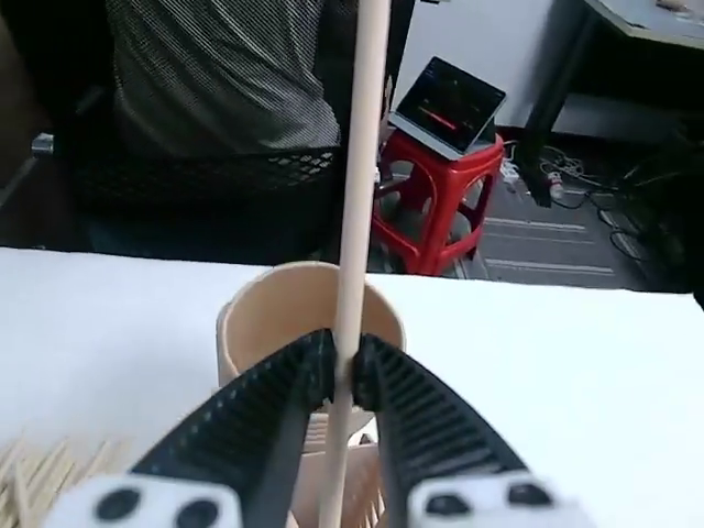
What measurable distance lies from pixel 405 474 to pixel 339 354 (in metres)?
0.052

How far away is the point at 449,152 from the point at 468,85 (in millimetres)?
186

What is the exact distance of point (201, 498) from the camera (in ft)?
0.251

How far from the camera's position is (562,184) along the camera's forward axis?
1880mm

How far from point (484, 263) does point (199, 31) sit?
44.57 inches

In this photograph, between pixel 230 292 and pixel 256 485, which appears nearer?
pixel 256 485

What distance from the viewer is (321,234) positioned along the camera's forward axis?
0.846m

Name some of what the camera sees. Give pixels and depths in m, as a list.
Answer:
- upright chopstick (358, 165): 0.118 m

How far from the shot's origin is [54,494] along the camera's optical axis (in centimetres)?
31.0

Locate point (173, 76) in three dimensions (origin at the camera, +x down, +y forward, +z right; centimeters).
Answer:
(-23.0, 63.9, -22.0)

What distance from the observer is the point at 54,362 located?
0.370m

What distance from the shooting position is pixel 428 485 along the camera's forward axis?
0.257 ft

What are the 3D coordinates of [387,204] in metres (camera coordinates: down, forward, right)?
(-0.162, 1.531, 0.128)

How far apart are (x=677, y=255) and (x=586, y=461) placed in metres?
1.503

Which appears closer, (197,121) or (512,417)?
(512,417)

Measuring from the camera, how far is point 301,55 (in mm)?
642

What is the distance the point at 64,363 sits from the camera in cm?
37.1

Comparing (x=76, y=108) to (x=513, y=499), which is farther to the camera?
(x=76, y=108)
